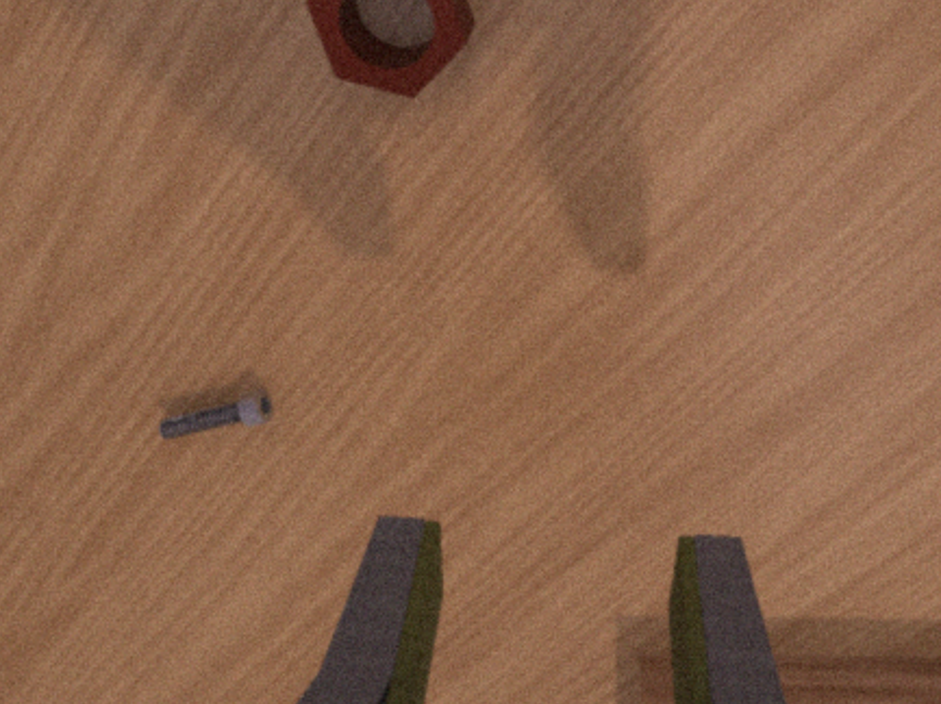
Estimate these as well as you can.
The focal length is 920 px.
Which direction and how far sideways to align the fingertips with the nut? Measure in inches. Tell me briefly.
1.2 inches to the left, more or less.
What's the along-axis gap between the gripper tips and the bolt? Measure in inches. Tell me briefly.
1.5 inches or so.
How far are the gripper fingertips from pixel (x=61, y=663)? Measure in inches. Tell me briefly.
The gap is 5.9 inches.
